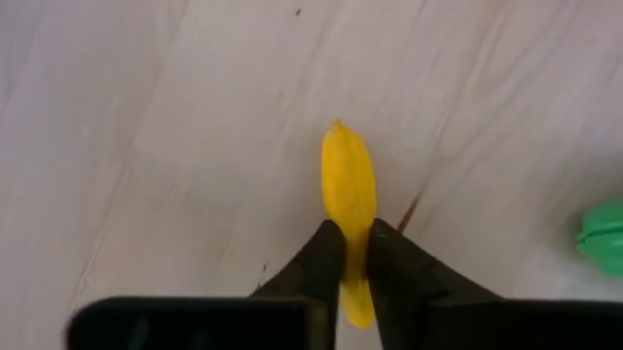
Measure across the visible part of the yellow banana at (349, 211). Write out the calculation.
True span ~ 6.0 cm
Edges: (344, 126), (357, 326)
Span in pixels = sqrt((357 - 344)**2 + (326 - 126)**2) = 200 px
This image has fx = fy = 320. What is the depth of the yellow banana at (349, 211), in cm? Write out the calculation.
Distance from the camera = focal length * true span / span in pixels = 320 * 6.0 / 200 = 9.6 cm
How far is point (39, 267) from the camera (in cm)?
10.1
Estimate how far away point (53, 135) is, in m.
0.10
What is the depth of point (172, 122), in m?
0.10
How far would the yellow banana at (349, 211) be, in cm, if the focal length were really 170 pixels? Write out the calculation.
Distance from the camera = focal length * true span / span in pixels = 170 * 6.0 / 200 = 5.1 cm
